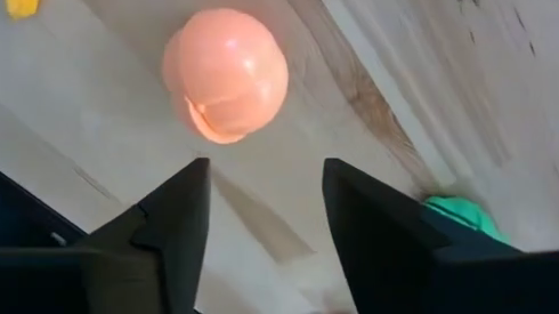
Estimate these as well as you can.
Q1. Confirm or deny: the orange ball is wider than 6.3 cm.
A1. No

